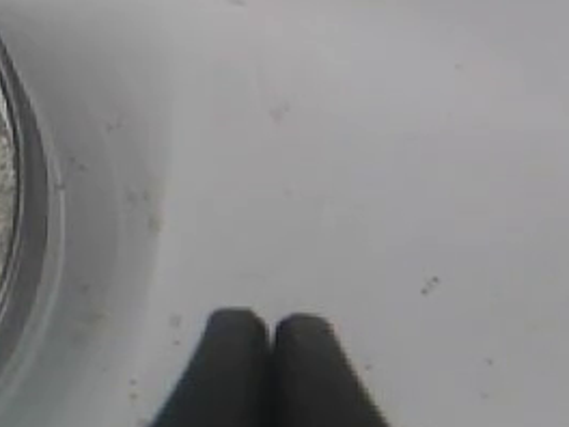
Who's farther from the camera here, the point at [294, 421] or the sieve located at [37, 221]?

sieve located at [37, 221]

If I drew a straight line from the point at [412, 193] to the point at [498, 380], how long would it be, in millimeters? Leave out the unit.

71

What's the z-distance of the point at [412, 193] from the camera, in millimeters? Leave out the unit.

381

